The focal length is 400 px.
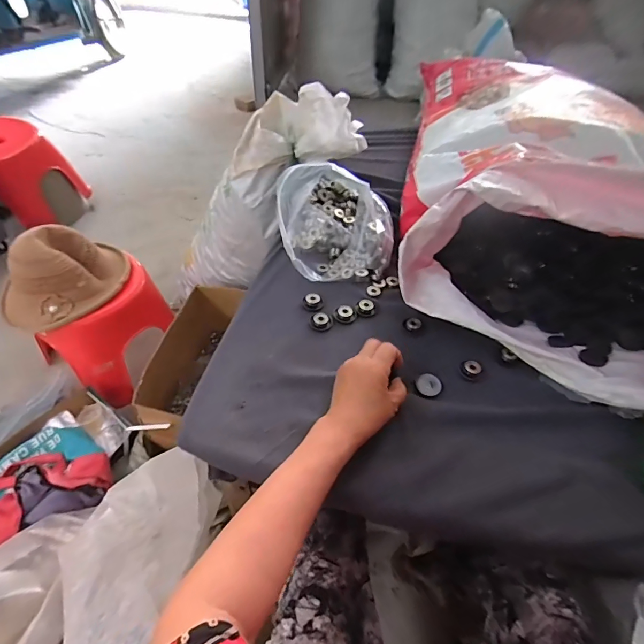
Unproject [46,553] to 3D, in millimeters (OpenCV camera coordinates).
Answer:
(-414, 348, 602)

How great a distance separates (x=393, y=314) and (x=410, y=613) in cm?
57.3

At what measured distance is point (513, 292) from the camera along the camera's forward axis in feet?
2.04

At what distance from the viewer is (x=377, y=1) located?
231.9cm

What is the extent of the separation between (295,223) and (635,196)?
0.50m

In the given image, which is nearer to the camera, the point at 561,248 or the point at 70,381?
the point at 561,248

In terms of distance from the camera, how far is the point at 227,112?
2.24 meters

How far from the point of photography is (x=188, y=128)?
209.7 centimetres

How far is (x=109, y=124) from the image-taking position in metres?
2.10

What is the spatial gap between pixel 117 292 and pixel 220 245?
0.26m

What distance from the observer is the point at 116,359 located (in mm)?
951

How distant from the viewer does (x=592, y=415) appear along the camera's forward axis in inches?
19.88

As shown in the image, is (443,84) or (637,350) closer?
(637,350)

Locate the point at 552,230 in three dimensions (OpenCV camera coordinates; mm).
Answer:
(380, -152, 663)

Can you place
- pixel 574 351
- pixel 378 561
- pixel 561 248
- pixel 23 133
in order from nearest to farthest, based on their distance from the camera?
pixel 574 351 → pixel 561 248 → pixel 378 561 → pixel 23 133

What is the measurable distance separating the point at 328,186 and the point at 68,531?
0.74 metres

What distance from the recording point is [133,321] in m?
0.95

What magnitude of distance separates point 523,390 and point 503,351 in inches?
2.31

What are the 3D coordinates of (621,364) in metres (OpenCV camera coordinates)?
(0.415, 0.059, 0.557)

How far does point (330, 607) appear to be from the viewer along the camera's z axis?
0.44 metres

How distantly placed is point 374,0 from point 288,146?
2100mm

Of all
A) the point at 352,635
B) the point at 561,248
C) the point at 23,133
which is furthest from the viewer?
the point at 23,133

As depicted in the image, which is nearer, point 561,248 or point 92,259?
point 561,248
